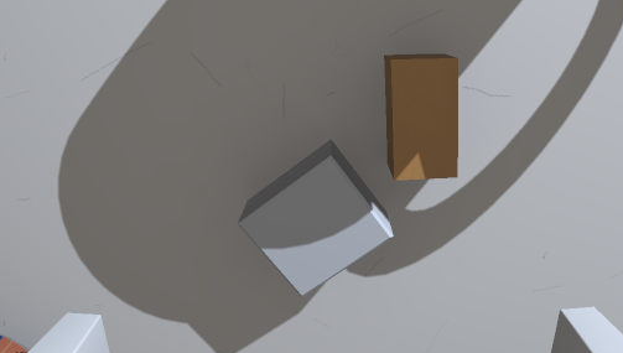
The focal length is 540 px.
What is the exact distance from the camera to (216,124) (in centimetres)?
16.9

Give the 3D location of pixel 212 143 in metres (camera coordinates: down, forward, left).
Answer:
(-0.011, 0.171, 0.032)

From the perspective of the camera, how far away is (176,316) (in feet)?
0.63

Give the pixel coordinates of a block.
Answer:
(316, 219)

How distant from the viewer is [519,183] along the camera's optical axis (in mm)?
172

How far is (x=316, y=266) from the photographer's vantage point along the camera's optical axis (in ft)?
0.52

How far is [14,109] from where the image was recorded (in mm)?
170

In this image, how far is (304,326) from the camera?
190 millimetres

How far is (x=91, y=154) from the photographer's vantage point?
0.17 meters

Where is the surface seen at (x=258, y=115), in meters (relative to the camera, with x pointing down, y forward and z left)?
(-0.019, 0.168, 0.017)

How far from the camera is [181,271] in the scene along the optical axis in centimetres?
18.5
